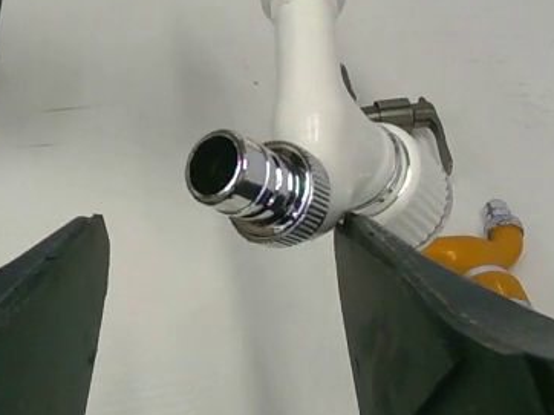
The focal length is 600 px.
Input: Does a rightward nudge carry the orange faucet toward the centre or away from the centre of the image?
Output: away from the centre
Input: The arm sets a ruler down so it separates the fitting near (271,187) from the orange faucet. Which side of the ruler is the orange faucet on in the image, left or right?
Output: right
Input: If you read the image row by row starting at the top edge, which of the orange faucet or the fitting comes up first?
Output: the fitting
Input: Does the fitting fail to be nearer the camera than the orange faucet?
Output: no
